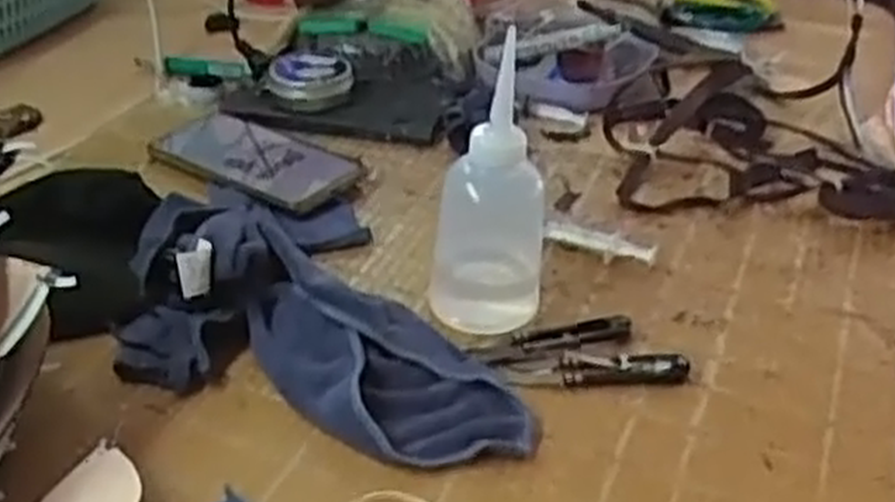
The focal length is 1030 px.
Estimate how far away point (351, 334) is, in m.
0.573
